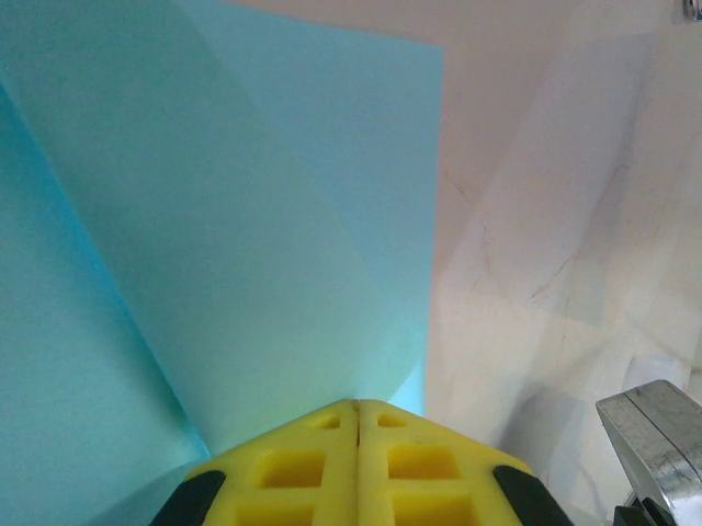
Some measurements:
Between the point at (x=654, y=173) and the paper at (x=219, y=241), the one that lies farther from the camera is the point at (x=654, y=173).
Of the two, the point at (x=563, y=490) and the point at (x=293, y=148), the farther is the point at (x=563, y=490).
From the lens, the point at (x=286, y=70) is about 6.8 cm away.
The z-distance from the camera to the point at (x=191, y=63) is 5.8 cm.
